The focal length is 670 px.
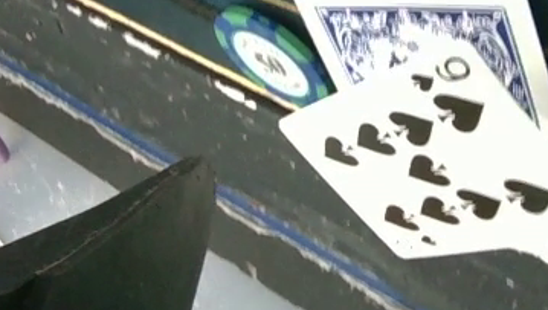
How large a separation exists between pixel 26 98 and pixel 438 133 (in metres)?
0.25

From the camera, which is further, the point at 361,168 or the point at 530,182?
the point at 361,168

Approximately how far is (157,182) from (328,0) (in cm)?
6.2

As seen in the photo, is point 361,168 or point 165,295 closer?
point 165,295

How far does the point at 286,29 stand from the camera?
0.18 meters

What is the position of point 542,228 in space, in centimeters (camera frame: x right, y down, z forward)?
(7.1, 2.0, 16.8)

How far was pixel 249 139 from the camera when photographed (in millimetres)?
243

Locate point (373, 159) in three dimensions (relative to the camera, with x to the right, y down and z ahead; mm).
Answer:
(30, 1, 195)

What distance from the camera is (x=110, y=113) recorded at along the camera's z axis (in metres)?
0.31

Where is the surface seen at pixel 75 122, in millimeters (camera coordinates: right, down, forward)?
(-91, -16, 331)

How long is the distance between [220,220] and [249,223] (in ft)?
0.07

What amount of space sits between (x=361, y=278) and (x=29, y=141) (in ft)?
0.74

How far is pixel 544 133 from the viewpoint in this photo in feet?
0.47

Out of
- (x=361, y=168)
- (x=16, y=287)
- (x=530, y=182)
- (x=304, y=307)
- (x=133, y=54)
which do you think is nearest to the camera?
(x=16, y=287)

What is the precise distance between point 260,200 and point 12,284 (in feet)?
0.59

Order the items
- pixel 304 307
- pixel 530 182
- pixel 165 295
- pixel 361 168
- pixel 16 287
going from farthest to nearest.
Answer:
pixel 304 307, pixel 361 168, pixel 530 182, pixel 165 295, pixel 16 287

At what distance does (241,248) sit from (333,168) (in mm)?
101

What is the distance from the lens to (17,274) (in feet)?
0.31

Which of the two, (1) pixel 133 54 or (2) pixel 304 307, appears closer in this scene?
(1) pixel 133 54

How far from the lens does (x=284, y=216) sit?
0.858ft

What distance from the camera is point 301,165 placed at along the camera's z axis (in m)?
0.23

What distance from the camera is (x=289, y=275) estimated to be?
0.29m

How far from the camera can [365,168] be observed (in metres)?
0.20
